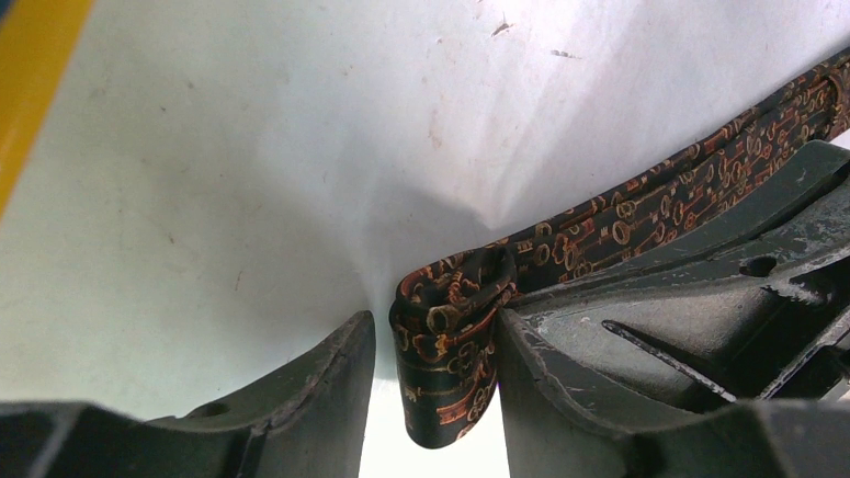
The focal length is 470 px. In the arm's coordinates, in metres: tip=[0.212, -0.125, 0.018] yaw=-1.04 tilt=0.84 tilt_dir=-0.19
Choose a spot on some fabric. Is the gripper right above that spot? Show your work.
Fabric: at (452, 295)
Going straight down, the gripper lands at: (426, 320)
Error right in the image ≈ 0.009 m
Error up in the image ≈ 0.007 m
Image right, in the arm's axes = (cos(yaw), sin(yaw)) = (cos(-1.04), sin(-1.04)) = (0.506, -0.862)
Image up, in the arm's axes = (-sin(yaw), cos(yaw)) = (0.862, 0.506)
Move = error right * image right + error up * image up = 0.009 * (0.506, -0.862) + 0.007 * (0.862, 0.506) = (0.011, -0.004) m
Target = tip + move = (0.212, -0.125) + (0.011, -0.004) = (0.223, -0.129) m
Distance to move = sqrt(0.011^2 + (-0.004)^2) = 0.012 m
Lined up (within 0.02 m)? 0.012 < 0.02, so yes
